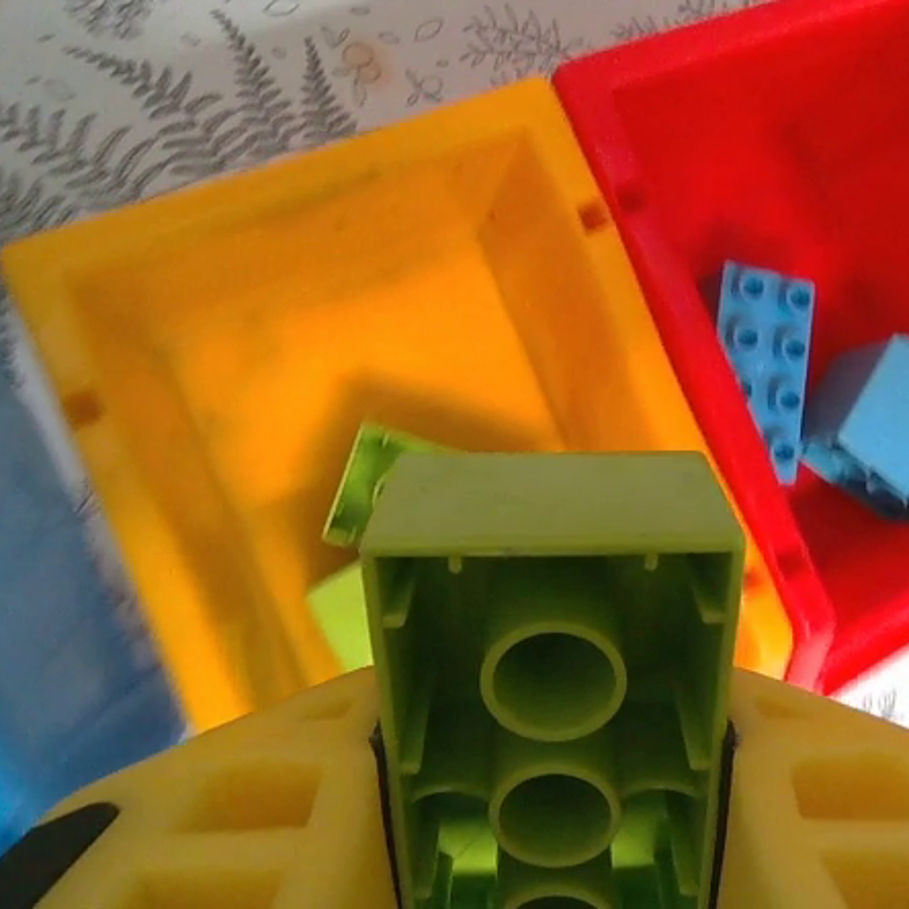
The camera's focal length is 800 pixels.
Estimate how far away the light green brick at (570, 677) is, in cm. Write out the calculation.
Actual size ≈ 3.0 cm
Opposite edges: (377, 677), (731, 677)
Size in the image = 731 − 377 = 354 px
Depth = focal length × actual size ÷ size in the image = 800 × 3.0 ÷ 354 = 6.8 cm
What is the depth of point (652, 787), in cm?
7.5
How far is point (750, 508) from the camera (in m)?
0.177
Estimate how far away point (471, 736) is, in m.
0.079
